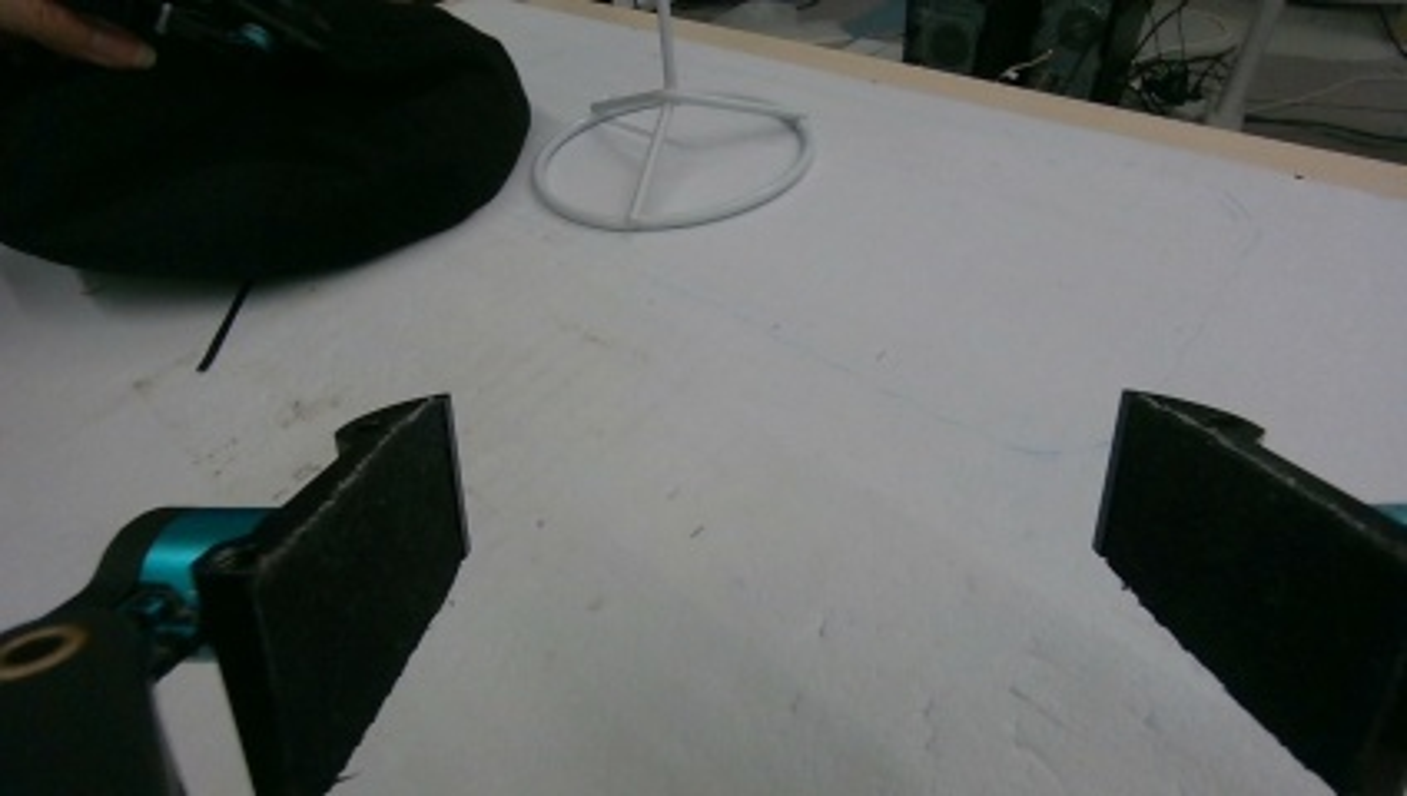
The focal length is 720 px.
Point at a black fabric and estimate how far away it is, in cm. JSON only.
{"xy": [217, 167], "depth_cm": 28.3}
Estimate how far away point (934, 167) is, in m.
0.320
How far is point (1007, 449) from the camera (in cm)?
20.2
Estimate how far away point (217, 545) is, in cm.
6.1
